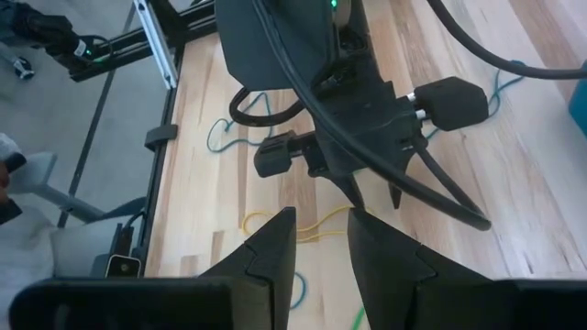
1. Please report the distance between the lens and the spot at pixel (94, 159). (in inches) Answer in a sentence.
Its depth is about 74.7 inches.
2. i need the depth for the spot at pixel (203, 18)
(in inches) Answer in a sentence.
That's 21.9 inches.
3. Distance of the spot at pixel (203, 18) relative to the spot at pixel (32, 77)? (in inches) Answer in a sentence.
I'd say 125.8 inches.
